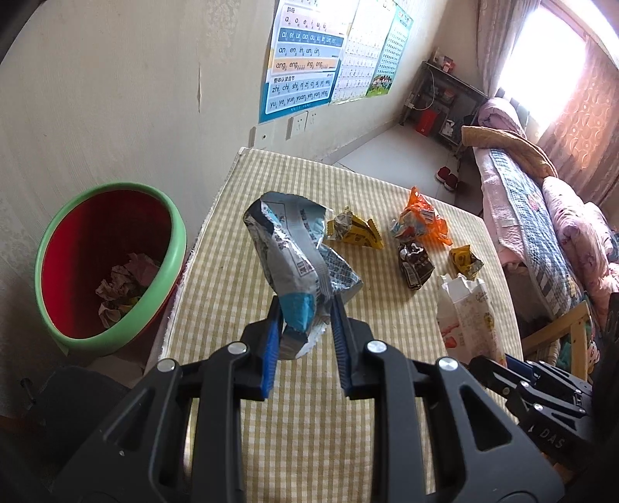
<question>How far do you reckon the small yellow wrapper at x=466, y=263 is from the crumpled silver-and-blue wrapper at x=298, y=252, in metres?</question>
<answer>0.339 metres.</answer>
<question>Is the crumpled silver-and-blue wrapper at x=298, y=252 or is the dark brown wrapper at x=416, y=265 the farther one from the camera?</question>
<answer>The dark brown wrapper.</answer>
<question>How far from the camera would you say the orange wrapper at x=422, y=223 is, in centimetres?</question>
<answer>30.7 centimetres.</answer>
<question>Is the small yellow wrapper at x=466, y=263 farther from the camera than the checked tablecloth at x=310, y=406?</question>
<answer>Yes.</answer>
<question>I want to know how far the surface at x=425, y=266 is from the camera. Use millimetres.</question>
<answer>292 millimetres.</answer>
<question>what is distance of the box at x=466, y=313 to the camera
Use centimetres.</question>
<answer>14.0 centimetres.</answer>
